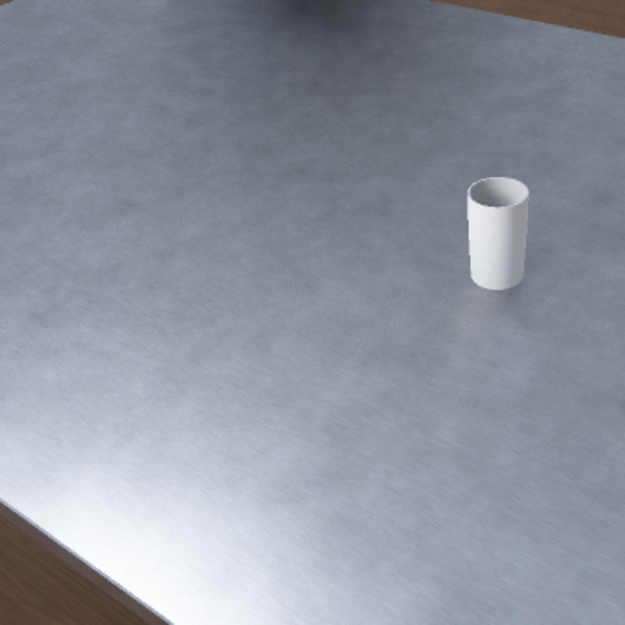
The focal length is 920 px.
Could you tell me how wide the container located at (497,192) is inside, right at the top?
0.058 m.

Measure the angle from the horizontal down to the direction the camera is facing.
37°.

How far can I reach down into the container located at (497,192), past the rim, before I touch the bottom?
0.098 m.

